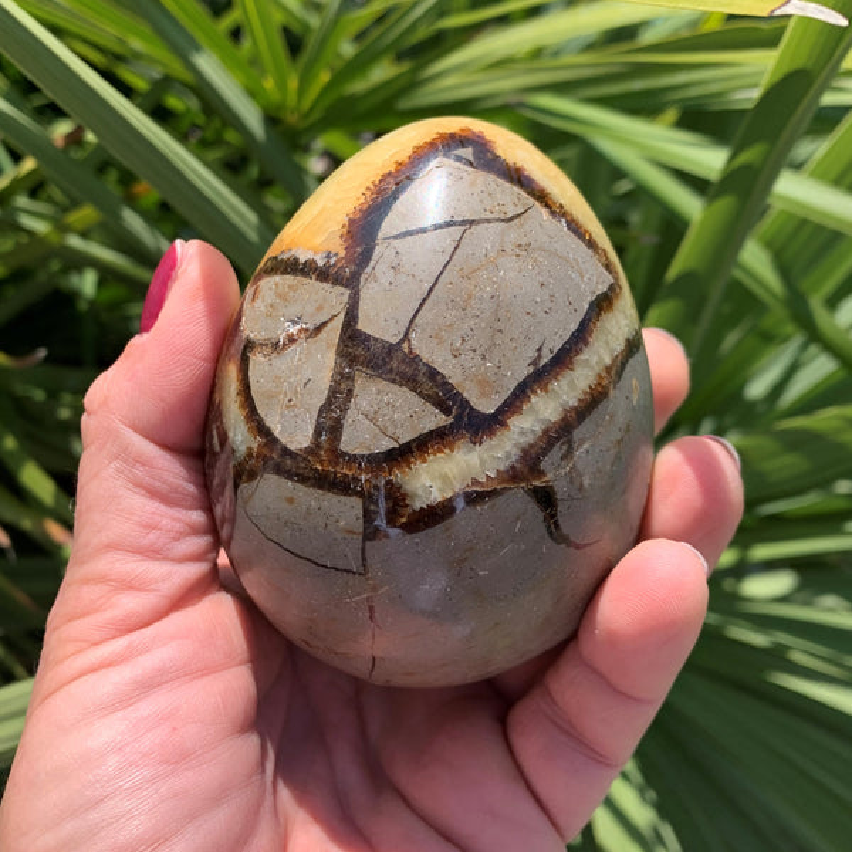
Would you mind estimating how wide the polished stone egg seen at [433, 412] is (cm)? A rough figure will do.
7 cm
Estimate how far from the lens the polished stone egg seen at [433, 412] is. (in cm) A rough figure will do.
21 cm
